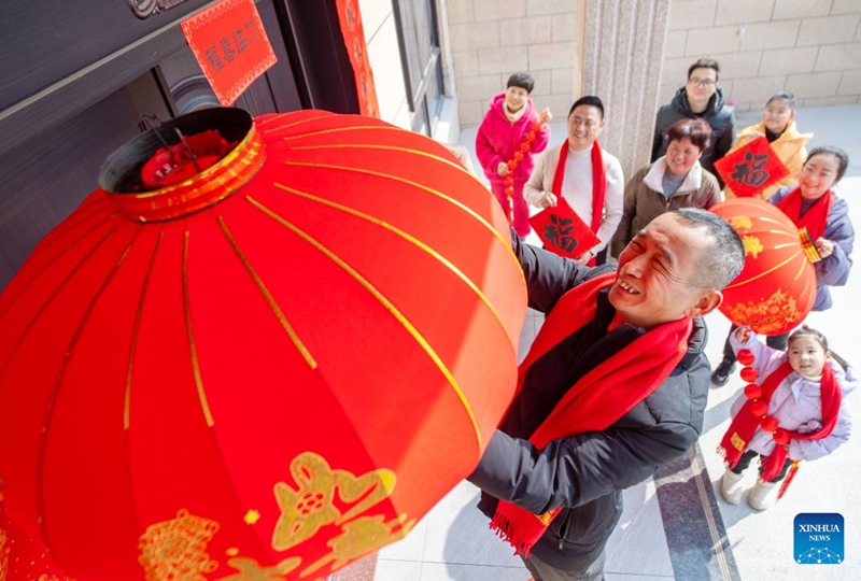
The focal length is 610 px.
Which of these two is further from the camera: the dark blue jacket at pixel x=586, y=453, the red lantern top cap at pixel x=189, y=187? the dark blue jacket
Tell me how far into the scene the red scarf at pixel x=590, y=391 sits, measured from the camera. 1.49 m
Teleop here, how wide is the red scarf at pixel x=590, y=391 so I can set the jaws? 0.28 m
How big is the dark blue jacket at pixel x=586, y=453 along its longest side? 0.72 m
